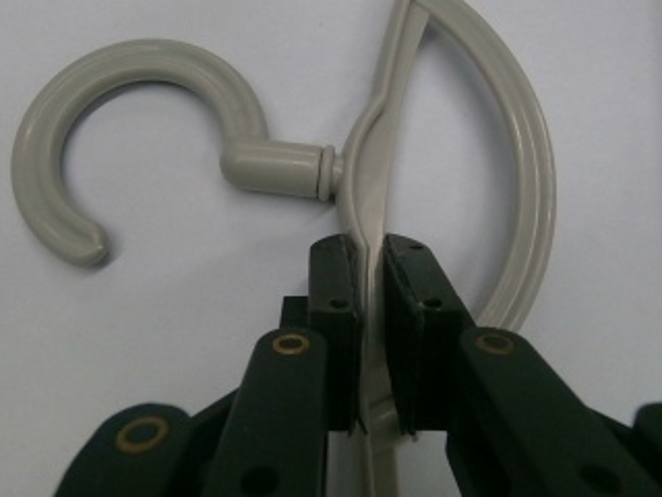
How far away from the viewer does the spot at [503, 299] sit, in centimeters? Maybe 9.5 centimeters.
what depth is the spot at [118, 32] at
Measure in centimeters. It's about 12.3 centimeters away.
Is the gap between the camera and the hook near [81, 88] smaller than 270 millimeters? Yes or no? yes
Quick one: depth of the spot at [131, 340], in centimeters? About 10.3 centimeters.
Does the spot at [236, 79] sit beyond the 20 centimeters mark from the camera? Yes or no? no
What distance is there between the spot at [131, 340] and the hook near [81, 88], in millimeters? Approximately 67 millimeters.
